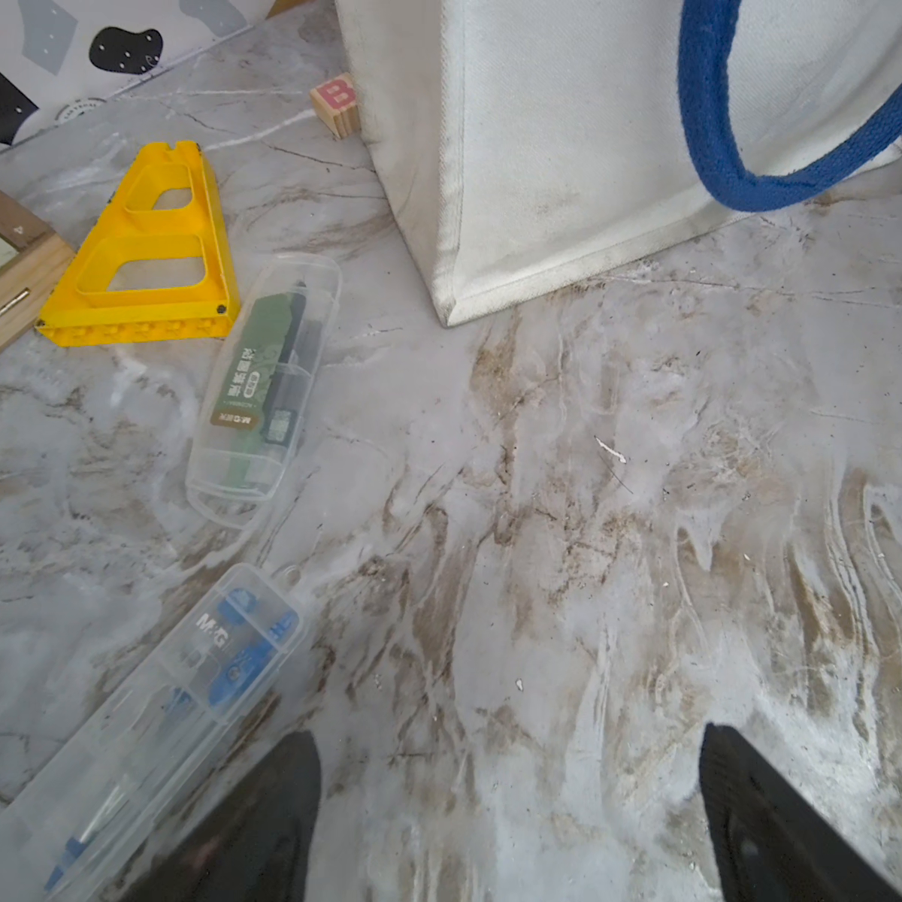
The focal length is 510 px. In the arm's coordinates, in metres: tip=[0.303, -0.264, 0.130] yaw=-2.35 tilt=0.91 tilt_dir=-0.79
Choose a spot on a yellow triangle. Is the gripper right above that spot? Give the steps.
Yellow triangle: pixel (144, 248)
Where the gripper would land: (508, 739)
Error right in the image ≈ -0.205 m
Error up in the image ≈ 0.230 m
Image right, in the arm's axes = (cos(yaw), sin(yaw)) = (cos(-2.35), sin(-2.35)) = (-0.703, -0.711)
Image up, in the arm's axes = (-sin(yaw), cos(yaw)) = (0.711, -0.703)
Move = error right × image right + error up × image up = -0.205 × (-0.703, -0.711) + 0.230 × (0.711, -0.703) = (0.308, -0.016) m
Goal = tip + move = (0.303, -0.264) + (0.308, -0.016) = (0.611, -0.280) m
Distance to move = √(0.308² + (-0.016)²) = 0.308 m
Lined up (within 0.02 m)? 0.308 ≥ 0.02, so no
